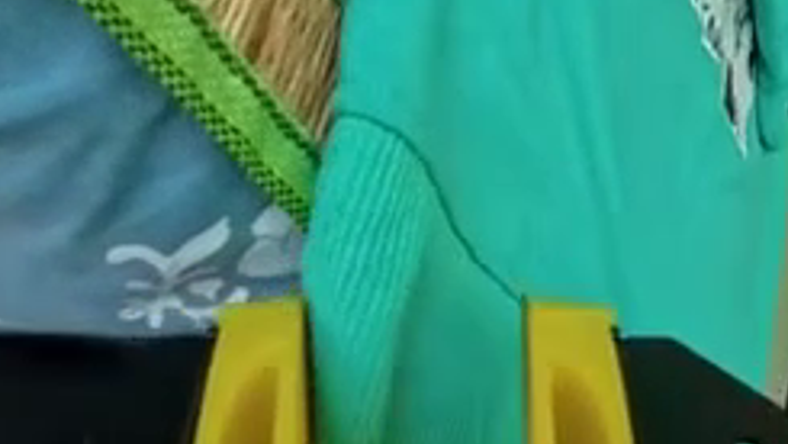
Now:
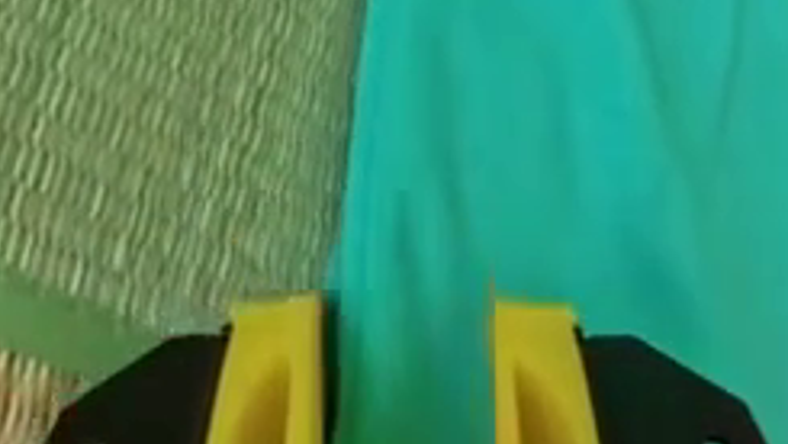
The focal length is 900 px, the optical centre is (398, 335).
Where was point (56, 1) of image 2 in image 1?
out of view
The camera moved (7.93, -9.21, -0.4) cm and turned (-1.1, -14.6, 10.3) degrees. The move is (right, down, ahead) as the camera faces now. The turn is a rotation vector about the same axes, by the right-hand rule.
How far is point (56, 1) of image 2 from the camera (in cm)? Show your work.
In image 1: out of view, so can't triangulate
Estimated depth ≈ 17.9 cm
